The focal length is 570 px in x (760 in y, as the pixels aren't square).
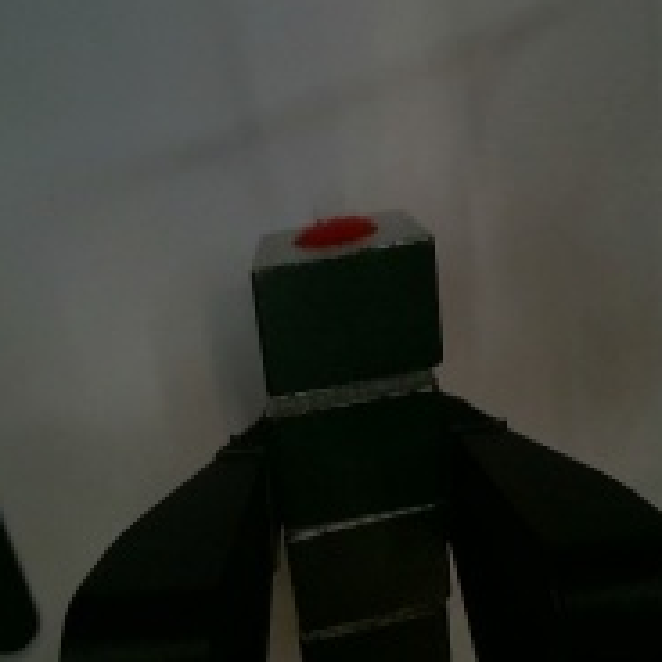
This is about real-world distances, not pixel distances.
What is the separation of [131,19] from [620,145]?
6.38 inches

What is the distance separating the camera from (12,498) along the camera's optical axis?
0.19 metres

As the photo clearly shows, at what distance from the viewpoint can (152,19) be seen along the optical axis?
0.17 meters

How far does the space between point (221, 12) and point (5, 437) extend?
12.2 cm

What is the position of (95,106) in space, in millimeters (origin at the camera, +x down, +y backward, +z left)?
(-50, -168, 70)

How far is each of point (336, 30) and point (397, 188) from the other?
4.1 centimetres

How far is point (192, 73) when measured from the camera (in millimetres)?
169

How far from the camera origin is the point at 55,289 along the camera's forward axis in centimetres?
17.6

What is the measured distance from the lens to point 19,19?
162 mm

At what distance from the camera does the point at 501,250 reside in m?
0.19

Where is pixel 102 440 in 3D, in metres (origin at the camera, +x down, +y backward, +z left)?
(0.027, -0.186, 0.075)

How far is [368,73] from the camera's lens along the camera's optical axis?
6.94 inches

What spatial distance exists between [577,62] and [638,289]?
6.6 centimetres

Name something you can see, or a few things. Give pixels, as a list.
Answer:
- sushi roll (343, 311)

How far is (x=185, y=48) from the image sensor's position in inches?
6.61
